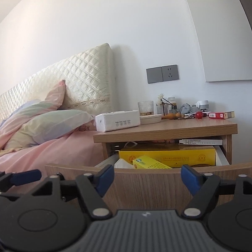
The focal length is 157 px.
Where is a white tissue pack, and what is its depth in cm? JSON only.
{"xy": [117, 122], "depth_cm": 49.8}
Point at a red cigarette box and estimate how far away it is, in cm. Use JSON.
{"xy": [221, 115], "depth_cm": 46.7}
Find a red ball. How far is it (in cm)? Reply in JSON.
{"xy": [199, 114], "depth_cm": 57.6}
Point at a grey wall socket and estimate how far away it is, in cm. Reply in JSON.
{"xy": [165, 73], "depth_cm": 80.4}
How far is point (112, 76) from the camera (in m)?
0.824
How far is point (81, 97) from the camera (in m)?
0.786
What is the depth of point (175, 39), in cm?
76.0
